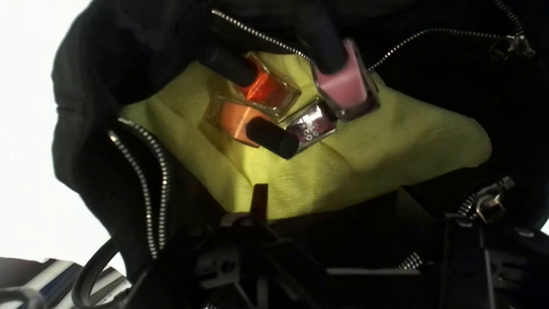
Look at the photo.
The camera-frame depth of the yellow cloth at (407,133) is twenty-two centimetres.
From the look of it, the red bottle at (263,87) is twenty-one centimetres from the camera.
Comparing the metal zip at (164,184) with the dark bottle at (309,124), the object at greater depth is the dark bottle.
